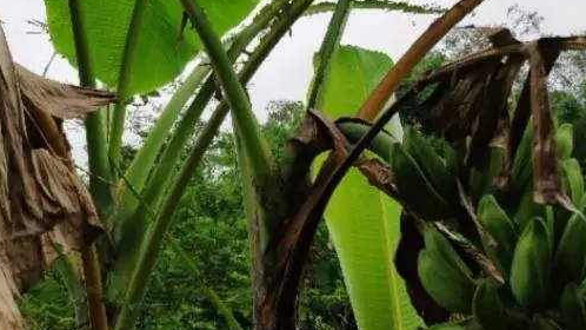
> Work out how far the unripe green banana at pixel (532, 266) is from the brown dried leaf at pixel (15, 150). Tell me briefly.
Roughly 0.76m.
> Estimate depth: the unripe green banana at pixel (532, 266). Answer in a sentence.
That's 1.82m.
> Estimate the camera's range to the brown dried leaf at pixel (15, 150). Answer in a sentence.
That's 1.87m.
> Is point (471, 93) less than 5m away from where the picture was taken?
yes
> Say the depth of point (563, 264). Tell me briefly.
Around 1.85m.
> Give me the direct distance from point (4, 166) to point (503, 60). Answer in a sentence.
It comes to 0.79m.
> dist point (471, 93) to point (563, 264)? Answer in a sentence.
The distance is about 0.33m.
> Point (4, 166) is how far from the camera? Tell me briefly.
Maybe 1.85m.
